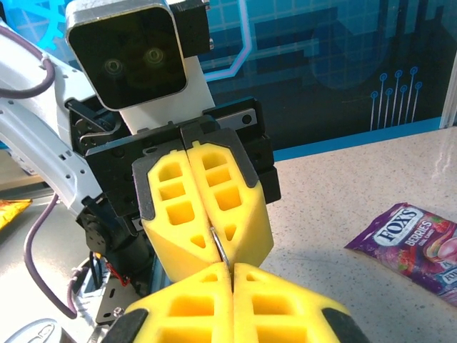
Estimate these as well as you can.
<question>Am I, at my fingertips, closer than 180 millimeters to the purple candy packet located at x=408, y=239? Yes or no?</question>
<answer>no</answer>
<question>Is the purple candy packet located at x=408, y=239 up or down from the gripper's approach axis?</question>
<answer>down</answer>
